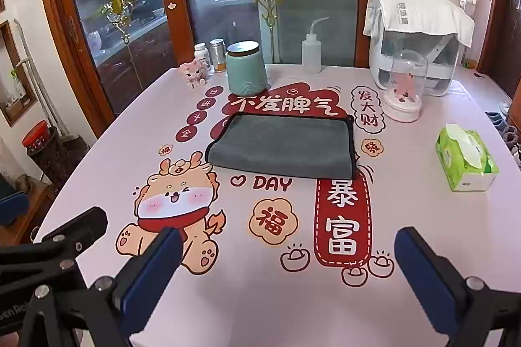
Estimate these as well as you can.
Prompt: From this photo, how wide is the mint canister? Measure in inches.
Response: The mint canister: about 4.2 inches.

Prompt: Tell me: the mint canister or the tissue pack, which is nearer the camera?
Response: The tissue pack is in front.

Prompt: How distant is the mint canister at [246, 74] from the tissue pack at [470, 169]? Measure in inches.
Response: My estimate is 22.8 inches.

